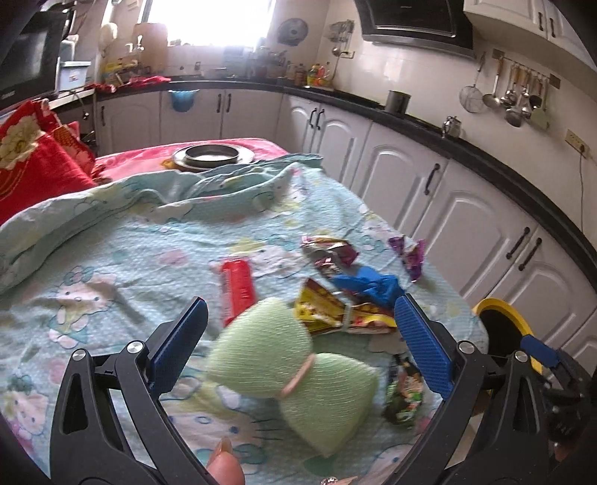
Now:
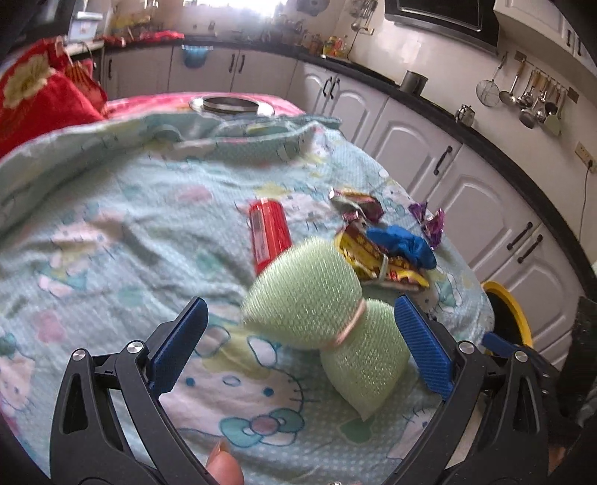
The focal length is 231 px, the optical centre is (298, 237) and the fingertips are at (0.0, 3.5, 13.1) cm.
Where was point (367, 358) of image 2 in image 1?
[320, 406]
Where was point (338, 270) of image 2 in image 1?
[286, 330]
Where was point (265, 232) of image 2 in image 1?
[231, 291]
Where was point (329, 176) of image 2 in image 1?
[303, 222]
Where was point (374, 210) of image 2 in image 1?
[347, 253]
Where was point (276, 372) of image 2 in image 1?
[241, 414]
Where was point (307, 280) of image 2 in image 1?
[255, 340]
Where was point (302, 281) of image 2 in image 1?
[251, 342]
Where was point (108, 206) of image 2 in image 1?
[100, 269]
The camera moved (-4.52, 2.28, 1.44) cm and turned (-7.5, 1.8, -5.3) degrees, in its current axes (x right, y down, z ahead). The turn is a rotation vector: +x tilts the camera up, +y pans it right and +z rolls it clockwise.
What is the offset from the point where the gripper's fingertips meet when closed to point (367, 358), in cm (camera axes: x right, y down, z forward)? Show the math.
Match in image 1: (320, 406)
Lens distortion: too large to triangulate
Depth by eye ≈ 12.6 cm
Right of the camera ≈ 4.4 cm
Down from the camera ≈ 7.6 cm
Offset = (right, down, depth) - fingertips = (4.4, 7.6, 12.6) - (0.0, 3.5, 13.1) = (4.4, 4.1, -0.5) cm
Between the fingers? no
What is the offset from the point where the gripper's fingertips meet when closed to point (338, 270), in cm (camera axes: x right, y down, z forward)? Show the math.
Match in image 1: (286, 330)
Lens distortion: small
With the camera's turn undone = (286, 330) rotated by (7.5, -1.8, 5.3) degrees = (273, 295)
Shift in x = 273 - 338 = -65 px
Pixels from centre = 273 - 298 = -25 px
Depth = (focal length * move right - pixels from centre * move ahead) / shift = (231 * (-4.52) - (-25) * 1.44) / (-65) = (-1044.12 - (-36)) / (-65) = -1008.12 / (-65) = 15.5 cm
Right of the camera = (x - centre x) * depth / focal length = (338 - 298) * 15.5 / 231 = 2.7 cm
Down from the camera = (y - centre y) * depth / focal length = (270 - 237) * 15.5 / 231 = 2.2 cm
Offset = (right, down, depth) - fingertips = (2.7, 2.2, 15.5) - (0.0, 3.5, 13.1) = (2.7, -1.3, 2.4) cm
Between the fingers? no
